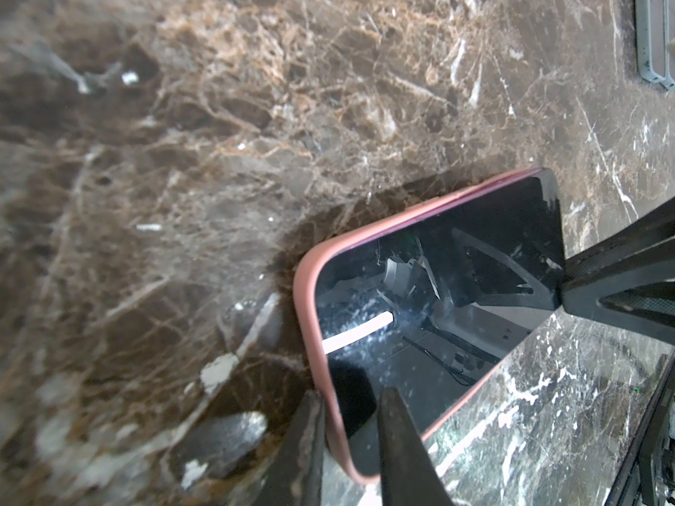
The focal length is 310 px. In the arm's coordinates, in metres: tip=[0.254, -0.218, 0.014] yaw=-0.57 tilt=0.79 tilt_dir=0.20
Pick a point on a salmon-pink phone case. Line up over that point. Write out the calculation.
Salmon-pink phone case: at (436, 205)
Spot straight below the gripper: (348, 412)
Offset right in the image ~ 0.038 m
Offset up in the image ~ 0.060 m
Image right, in the arm's axes = (cos(yaw), sin(yaw)) = (cos(-0.57), sin(-0.57)) = (0.842, -0.540)
Image up, in the arm's axes = (-sin(yaw), cos(yaw)) = (0.540, 0.842)
Move = offset right * image right + offset up * image up = 0.038 * (0.842, -0.540) + 0.060 * (0.540, 0.842) = (0.064, 0.030) m
New position = tip + move = (0.254, -0.218) + (0.064, 0.030) = (0.318, -0.188) m
Length of the move = sqrt(0.064**2 + 0.030**2) = 0.071 m
Lined up before the move (within 0.02 m)? 0.071 >= 0.02, so no
